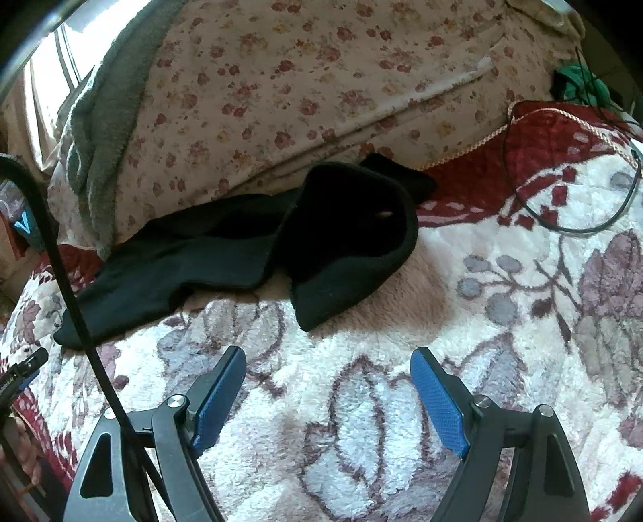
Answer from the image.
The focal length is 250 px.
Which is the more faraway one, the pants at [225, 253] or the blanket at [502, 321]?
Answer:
pants
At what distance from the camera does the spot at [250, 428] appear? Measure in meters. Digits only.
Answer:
0.123
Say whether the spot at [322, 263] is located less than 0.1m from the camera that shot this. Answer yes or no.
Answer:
No
